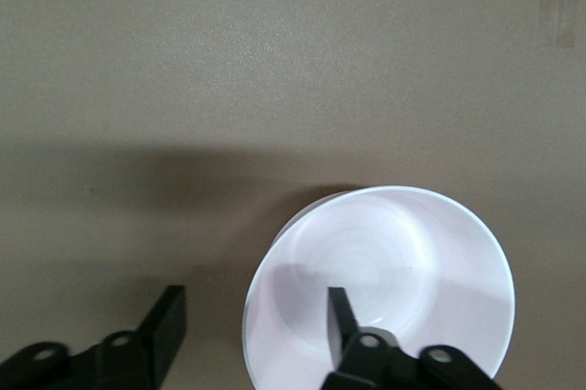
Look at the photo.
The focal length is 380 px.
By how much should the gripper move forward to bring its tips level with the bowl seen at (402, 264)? 3.4 centimeters.
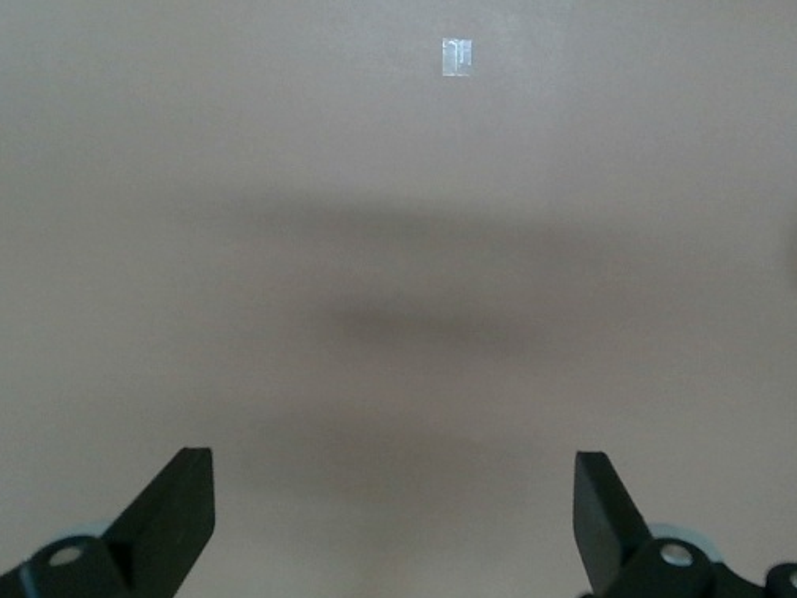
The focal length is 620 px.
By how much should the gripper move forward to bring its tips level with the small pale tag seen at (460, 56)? 36.7 centimeters.
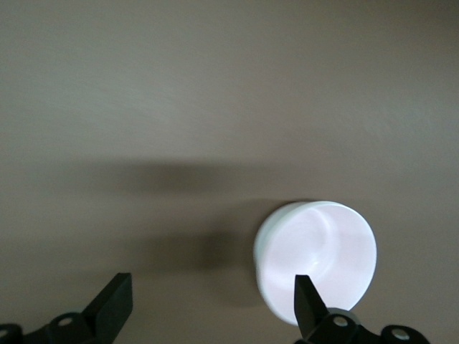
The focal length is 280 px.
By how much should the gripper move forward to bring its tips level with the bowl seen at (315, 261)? 14.2 centimeters.
